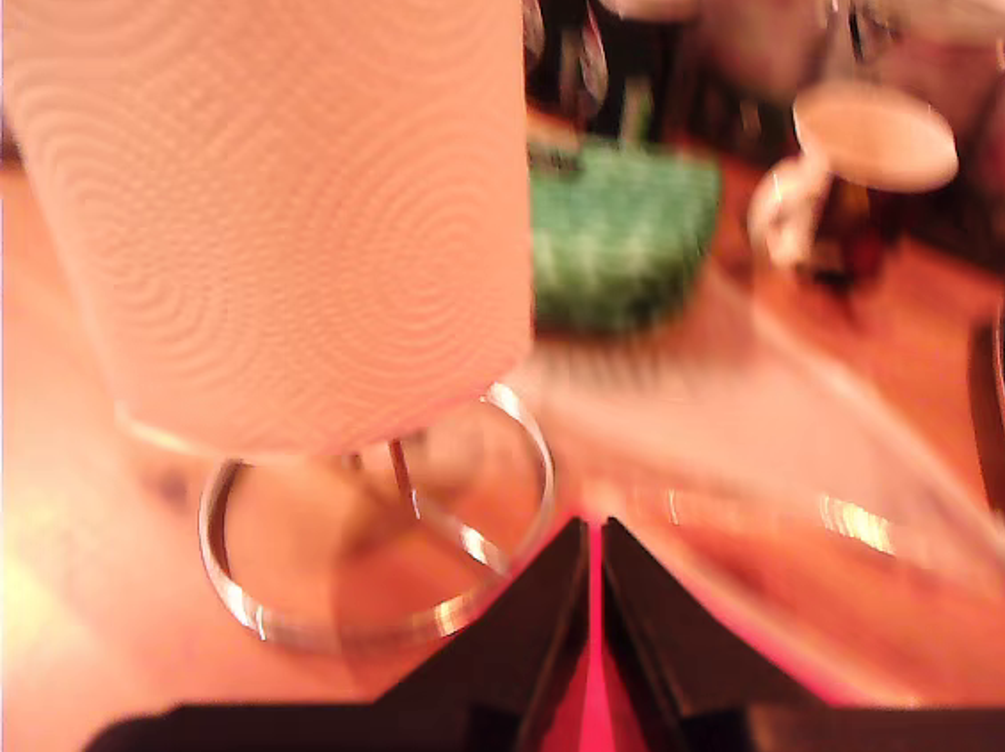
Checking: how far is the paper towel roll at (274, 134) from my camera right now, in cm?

16.4

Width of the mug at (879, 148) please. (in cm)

7.1

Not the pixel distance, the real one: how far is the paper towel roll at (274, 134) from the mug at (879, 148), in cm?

35.4

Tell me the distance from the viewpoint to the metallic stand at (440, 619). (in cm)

29.2

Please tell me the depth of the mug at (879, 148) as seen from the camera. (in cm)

43.1

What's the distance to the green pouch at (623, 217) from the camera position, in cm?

39.3

